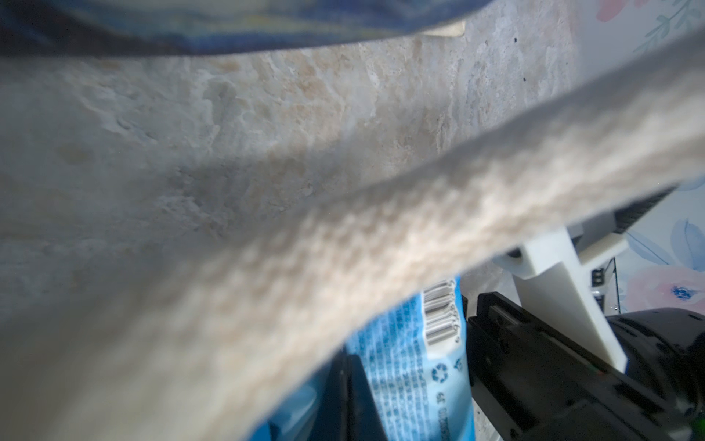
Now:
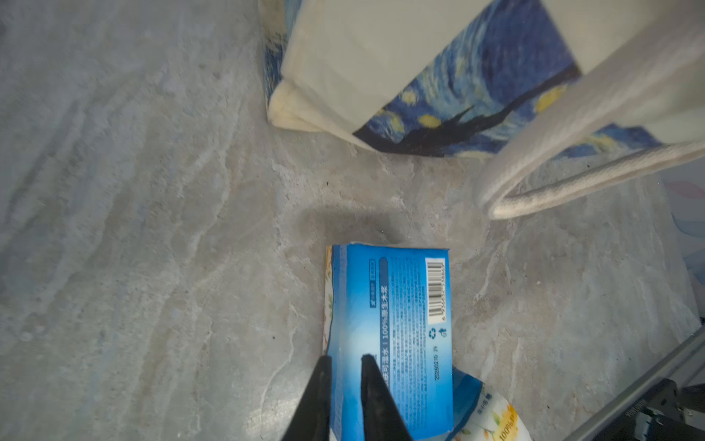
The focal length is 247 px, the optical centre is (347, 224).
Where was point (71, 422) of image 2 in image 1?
out of view
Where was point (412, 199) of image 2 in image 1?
[208, 195]
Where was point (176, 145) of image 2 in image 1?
out of view
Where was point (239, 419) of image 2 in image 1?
out of view
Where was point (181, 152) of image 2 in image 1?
out of view
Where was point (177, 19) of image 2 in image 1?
out of view
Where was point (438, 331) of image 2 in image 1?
out of view
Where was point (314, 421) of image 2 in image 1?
on the gripper
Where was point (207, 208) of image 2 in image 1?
out of view
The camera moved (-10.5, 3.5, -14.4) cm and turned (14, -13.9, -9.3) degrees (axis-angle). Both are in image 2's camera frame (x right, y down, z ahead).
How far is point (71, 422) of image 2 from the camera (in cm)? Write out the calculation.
Match in image 1: out of view, so can't triangulate
Depth by eye ≈ 16.8 cm
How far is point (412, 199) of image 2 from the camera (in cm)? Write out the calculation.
Match in image 1: (208, 195)
Lens distortion: small
With the camera's turn undone = (208, 195) rotated by (-14, 13.9, 9.3) degrees = (280, 240)
Disparity in x = 280 − 412 = -132 px
Pixels from centre = 280 − 347 = -67 px
Depth = (focal length × move right − pixels from centre × move ahead) / disparity = (247 × (-10.5) − (-67) × (-14.4)) / (-132) = (-2593.5 − 964.8) / (-132) = -3558.3 / (-132) = 27.0 cm
